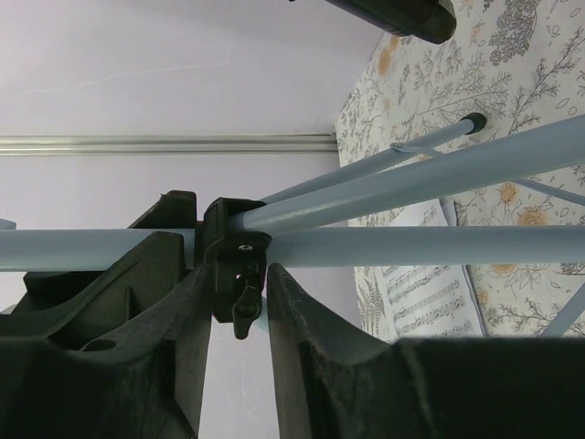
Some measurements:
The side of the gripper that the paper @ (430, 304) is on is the right.
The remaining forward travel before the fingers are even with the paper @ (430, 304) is 5.9 inches.
